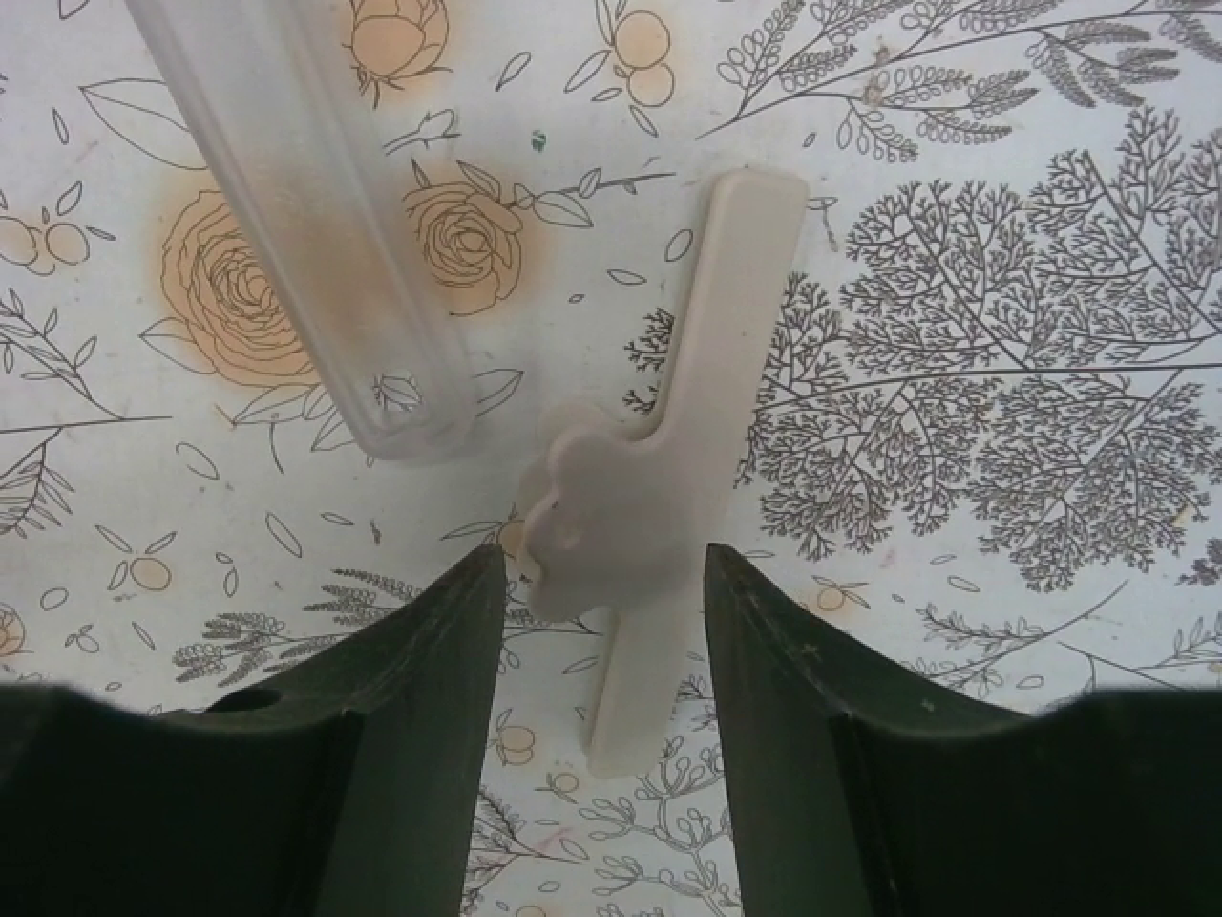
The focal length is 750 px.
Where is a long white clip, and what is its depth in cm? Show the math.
Location: (625, 501)
Endpoints: (543, 434), (732, 486)
Apparent span = √((732 - 543)² + (486 - 434)²) = 196 px
Actual span ≈ 4.4 cm
Depth = focal length · actual span / apparent span = 750 · 4.4 / 196 = 16.8 cm
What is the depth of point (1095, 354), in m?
0.16
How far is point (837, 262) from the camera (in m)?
0.15
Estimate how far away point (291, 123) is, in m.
0.14
